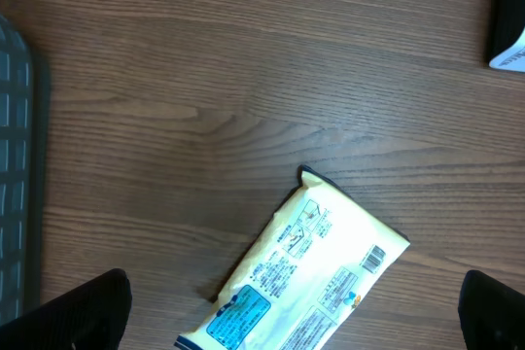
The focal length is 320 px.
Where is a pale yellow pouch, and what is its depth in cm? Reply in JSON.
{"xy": [324, 251], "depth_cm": 31.8}
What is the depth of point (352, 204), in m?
0.32
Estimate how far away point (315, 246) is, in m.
0.32
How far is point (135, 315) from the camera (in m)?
0.34
